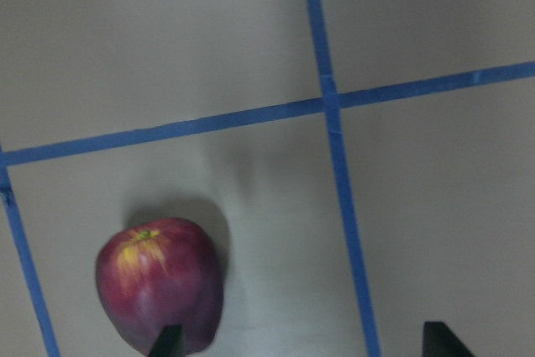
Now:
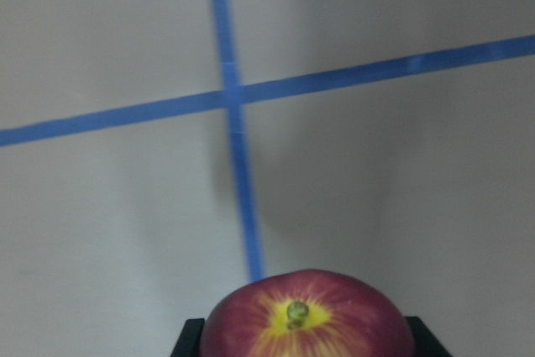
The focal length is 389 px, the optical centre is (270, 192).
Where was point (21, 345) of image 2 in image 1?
hidden
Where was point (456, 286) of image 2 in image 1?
out of view
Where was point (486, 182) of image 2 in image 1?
out of view
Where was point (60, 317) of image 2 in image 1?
hidden
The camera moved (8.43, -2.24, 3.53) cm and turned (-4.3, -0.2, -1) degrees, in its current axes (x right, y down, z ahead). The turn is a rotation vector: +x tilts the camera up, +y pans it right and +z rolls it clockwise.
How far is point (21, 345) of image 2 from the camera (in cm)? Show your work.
Same point in image 1: hidden, so can't triangulate
Depth by eye ≈ 26.0 cm
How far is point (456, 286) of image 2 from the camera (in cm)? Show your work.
Same point in image 1: out of view, so can't triangulate
Depth by eye ≈ 24.2 cm
